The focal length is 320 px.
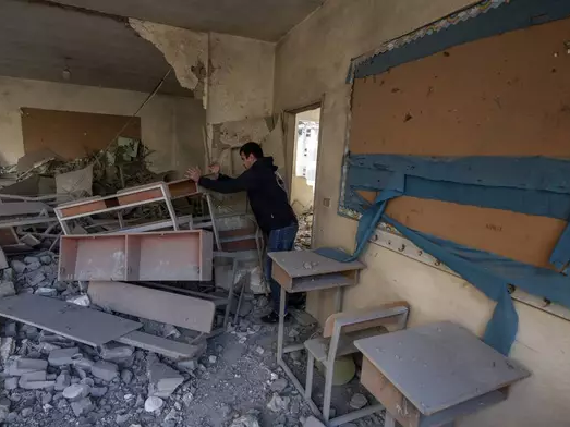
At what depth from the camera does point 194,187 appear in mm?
3183

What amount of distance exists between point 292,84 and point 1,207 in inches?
144

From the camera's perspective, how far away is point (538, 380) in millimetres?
1314

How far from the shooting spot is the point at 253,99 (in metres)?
3.75

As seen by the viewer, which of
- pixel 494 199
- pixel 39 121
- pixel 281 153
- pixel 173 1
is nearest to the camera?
pixel 494 199

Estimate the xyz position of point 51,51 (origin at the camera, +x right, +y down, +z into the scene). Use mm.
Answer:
(-3333, -2310, 4531)

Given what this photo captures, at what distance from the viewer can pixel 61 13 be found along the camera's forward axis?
10.3 feet

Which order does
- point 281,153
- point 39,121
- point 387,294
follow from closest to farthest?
point 387,294 → point 281,153 → point 39,121

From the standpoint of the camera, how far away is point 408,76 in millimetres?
1889

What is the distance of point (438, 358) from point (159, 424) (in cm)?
156

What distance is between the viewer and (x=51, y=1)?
2917 mm

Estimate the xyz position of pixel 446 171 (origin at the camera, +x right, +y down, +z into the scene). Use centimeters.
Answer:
(80, -21, 162)

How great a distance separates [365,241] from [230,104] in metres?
2.34

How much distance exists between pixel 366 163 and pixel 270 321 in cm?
170

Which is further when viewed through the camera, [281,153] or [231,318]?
[281,153]

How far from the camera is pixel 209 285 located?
3.28 meters

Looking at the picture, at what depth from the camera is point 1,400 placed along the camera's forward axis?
6.16 feet

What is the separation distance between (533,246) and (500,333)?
405 millimetres

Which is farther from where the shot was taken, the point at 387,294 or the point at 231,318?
the point at 231,318

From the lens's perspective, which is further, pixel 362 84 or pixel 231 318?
pixel 231 318

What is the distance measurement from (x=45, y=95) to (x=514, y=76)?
332 inches

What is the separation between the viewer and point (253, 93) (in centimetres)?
373

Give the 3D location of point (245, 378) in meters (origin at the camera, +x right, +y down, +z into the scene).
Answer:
(-0.28, 1.16, 2.26)
